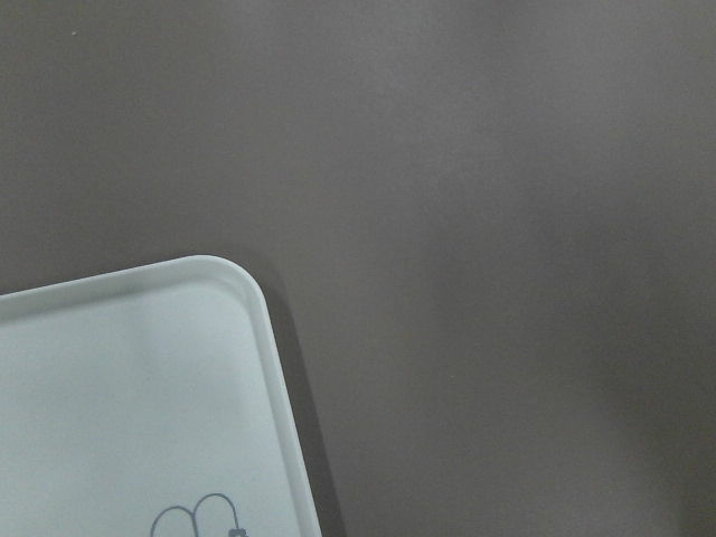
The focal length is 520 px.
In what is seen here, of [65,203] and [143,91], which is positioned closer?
[65,203]

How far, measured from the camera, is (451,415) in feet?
0.957

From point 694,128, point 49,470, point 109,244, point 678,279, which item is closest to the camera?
point 49,470

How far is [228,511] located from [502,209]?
0.233 meters

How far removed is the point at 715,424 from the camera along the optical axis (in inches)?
12.40

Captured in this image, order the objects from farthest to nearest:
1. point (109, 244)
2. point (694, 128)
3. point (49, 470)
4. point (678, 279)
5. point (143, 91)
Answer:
point (694, 128) > point (678, 279) > point (143, 91) > point (109, 244) > point (49, 470)

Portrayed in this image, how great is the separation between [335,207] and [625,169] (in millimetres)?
200

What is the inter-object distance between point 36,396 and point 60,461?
3.5cm

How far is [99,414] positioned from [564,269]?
0.277 metres

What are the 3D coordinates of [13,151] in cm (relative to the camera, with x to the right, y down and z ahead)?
(-19.4, -6.7, 29.1)

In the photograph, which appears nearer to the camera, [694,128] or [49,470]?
[49,470]

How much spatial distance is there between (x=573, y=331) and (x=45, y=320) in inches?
11.70

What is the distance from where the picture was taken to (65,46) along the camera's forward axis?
0.311 meters

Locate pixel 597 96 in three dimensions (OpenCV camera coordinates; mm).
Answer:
(167, -122, 362)

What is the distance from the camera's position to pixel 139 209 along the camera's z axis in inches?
11.57

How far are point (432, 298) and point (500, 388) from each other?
0.065 m

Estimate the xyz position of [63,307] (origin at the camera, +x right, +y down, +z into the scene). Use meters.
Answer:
(-0.155, 0.019, 0.273)

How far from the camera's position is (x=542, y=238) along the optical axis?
0.328 m

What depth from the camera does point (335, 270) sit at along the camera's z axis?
0.991 ft

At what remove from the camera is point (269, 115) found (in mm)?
320

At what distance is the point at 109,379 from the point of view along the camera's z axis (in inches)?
10.56

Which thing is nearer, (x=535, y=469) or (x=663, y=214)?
(x=535, y=469)

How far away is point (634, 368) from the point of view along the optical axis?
0.316 metres
